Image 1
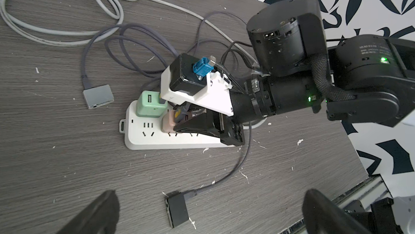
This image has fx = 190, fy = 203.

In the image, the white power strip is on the left.
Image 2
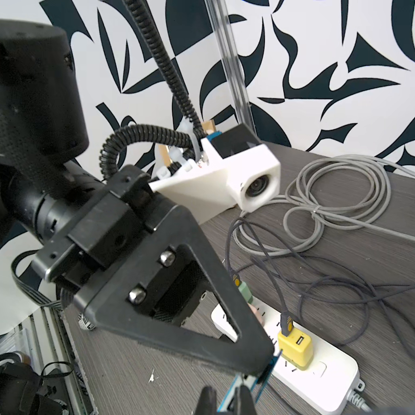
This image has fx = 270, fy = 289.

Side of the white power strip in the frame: right.
